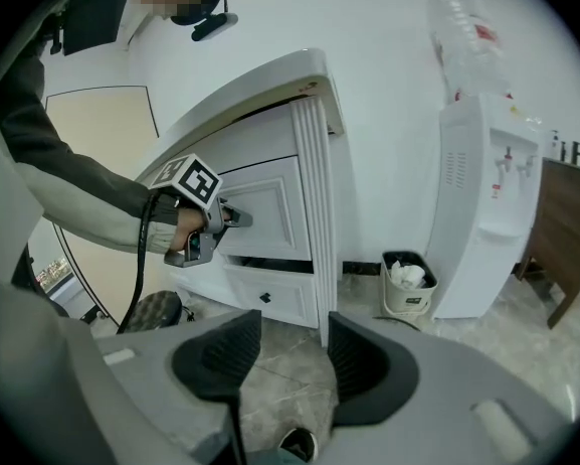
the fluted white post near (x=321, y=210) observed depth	277 mm
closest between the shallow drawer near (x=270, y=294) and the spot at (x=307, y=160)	the spot at (x=307, y=160)
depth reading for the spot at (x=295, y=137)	237 mm
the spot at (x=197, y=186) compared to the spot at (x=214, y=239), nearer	the spot at (x=197, y=186)
